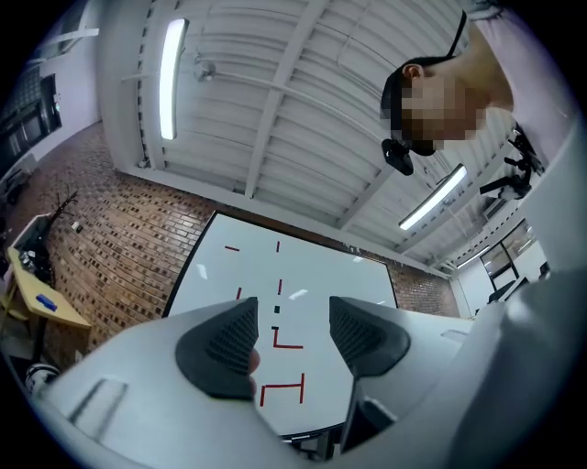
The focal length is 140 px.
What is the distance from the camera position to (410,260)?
2.65 m

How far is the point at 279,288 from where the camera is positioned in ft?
1.79

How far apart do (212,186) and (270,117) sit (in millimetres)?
1185

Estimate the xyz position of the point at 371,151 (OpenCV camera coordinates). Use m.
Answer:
(0.945, -0.988, 1.410)

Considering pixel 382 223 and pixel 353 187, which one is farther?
pixel 382 223

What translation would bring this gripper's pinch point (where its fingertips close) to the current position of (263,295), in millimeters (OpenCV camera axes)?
(-122, 192, 396)

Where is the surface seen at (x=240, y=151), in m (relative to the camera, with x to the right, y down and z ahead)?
(-0.657, -1.022, 1.533)

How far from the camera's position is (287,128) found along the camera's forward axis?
52.25 inches

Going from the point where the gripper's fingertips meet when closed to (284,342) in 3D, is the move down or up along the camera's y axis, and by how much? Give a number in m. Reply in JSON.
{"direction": "down", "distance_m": 0.345}

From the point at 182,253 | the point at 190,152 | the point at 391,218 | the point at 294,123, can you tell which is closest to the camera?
the point at 182,253

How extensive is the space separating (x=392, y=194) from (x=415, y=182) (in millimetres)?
419

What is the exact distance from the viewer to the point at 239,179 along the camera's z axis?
6.015ft

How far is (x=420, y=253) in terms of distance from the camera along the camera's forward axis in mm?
2792

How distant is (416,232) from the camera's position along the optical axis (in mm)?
2372

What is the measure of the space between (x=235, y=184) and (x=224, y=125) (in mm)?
844

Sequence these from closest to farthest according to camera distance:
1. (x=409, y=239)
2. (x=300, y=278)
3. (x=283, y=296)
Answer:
(x=283, y=296)
(x=300, y=278)
(x=409, y=239)

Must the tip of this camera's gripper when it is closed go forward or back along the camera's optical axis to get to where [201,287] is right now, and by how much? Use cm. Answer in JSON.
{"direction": "forward", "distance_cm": 32.1}

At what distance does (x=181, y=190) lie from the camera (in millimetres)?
1453

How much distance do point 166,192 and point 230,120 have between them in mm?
1183

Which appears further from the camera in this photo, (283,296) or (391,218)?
(391,218)

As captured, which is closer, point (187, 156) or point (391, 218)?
point (187, 156)

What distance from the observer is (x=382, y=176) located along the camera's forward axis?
1.55 m

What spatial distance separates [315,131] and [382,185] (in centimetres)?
106.6

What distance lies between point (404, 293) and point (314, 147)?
266.3cm

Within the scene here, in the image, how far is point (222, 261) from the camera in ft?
1.70

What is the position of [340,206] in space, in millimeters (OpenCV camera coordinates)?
(750, -413, 2095)

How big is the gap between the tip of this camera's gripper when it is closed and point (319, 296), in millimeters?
546
